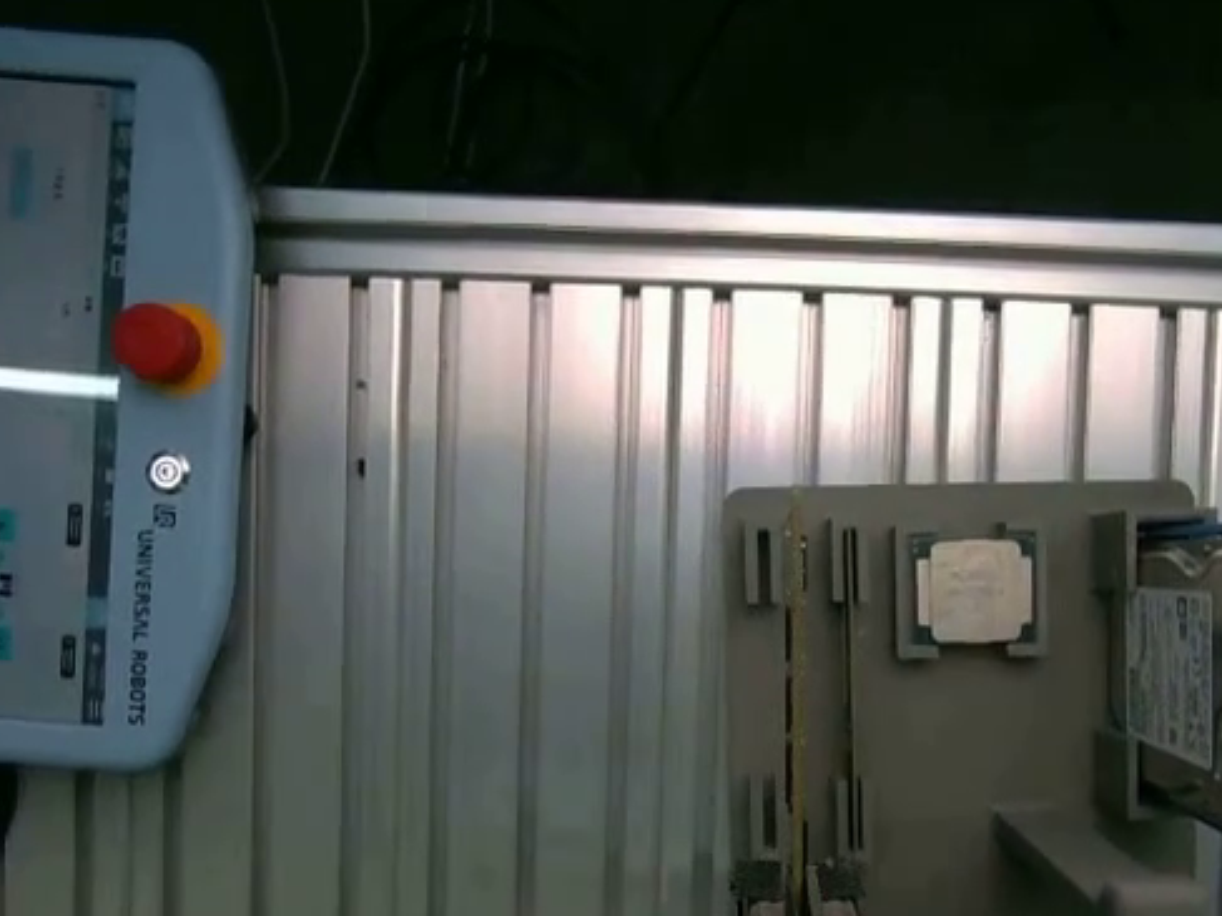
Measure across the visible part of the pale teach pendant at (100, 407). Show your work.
Actual size ≈ 29.6 cm
Endpoints: (100, 36), (100, 769)
Size in the image = 769 - 36 = 733 px
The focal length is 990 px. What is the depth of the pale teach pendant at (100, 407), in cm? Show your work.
Distance from the camera = focal length × actual size / size in the image = 990 × 29.6 / 733 = 40.0 cm
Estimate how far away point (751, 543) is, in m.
0.41
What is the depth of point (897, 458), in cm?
43.8
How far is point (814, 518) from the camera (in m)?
0.43
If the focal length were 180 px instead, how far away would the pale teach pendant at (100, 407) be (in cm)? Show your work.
Distance from the camera = focal length × actual size / size in the image = 180 × 29.6 / 733 = 7.3 cm
